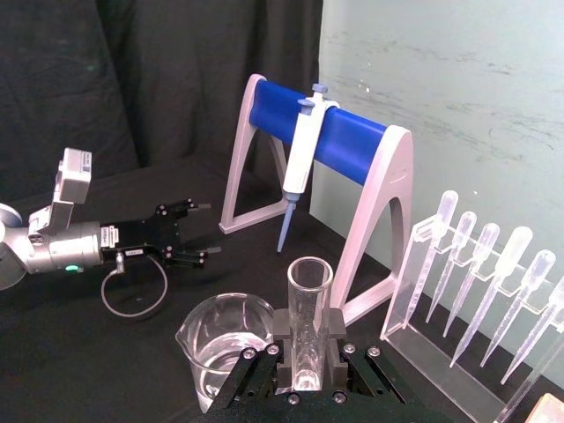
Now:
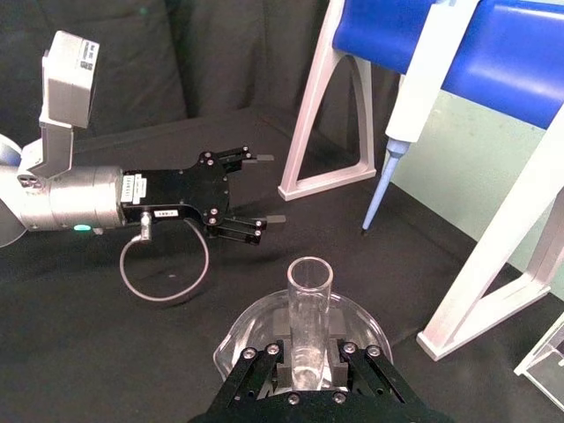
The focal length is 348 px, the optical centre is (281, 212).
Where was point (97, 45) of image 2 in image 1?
[90, 153]
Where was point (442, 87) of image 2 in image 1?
[314, 158]
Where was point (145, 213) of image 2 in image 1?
[119, 254]
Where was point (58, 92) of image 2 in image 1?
[70, 186]
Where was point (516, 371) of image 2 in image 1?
[381, 338]
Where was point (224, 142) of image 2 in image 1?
[173, 187]
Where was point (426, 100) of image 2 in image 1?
[304, 167]
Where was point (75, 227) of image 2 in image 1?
[66, 268]
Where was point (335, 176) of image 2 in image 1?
[263, 211]
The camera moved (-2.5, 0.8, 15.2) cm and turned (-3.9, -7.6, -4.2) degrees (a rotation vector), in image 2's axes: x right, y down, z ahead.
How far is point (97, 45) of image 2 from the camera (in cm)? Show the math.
Same point in image 1: (90, 153)
Lens distortion: small
With the camera's turn undone = (90, 153) rotated by (3.9, 7.6, 4.2) degrees = (149, 121)
Parallax in y = 121 − 45 = 76 px
Pixels from centre = 121 − 212 = -91 px
Depth = (focal length × move down − pixels from centre × move ahead) / parallax = (348 × 0.8 − (-91) × 15.2) / 76 = (278.4 − (-1383.2)) / 76 = 1661.6 / 76 = 21.9 cm
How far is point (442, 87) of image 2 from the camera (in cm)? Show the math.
Same point in image 1: (314, 158)
Lens distortion: small
With the camera's turn undone = (314, 158) rotated by (3.9, 7.6, 4.2) degrees = (367, 136)
Parallax in x = 367 − 442 = -75 px
Pixels from centre = 367 − 281 = 86 px
Depth = (focal length × move right − pixels from centre × move ahead) / parallax = (348 × (-2.5) − 86 × 15.2) / (-75) = (-870 − 1307.2) / (-75) = -2177.2 / (-75) = 29.0 cm
